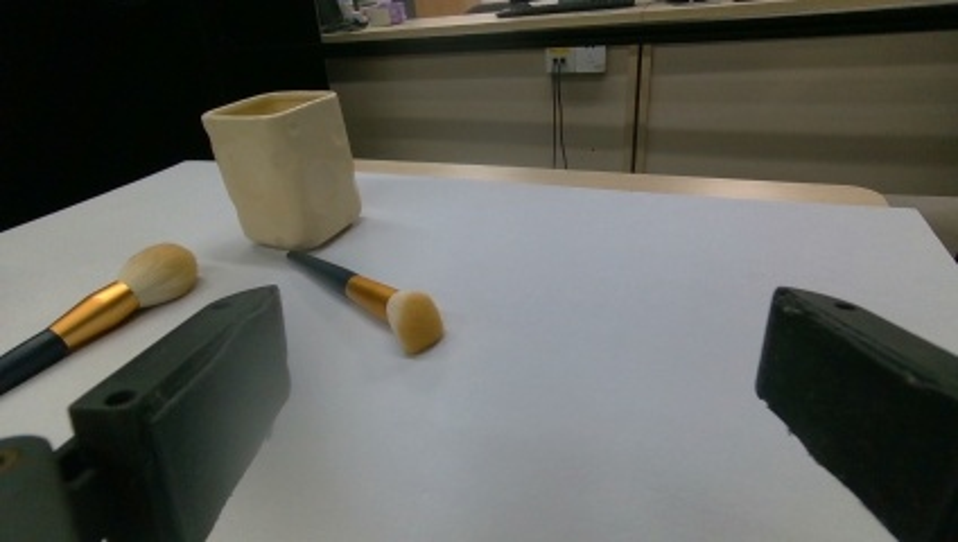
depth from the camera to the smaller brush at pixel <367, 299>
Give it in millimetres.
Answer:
299 mm
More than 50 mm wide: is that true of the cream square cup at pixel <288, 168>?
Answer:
yes
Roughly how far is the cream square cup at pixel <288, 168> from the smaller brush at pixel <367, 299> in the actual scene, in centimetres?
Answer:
12.5 cm
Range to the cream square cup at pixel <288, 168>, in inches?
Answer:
13.8 in
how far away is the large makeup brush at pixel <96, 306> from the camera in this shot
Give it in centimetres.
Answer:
31.0 cm
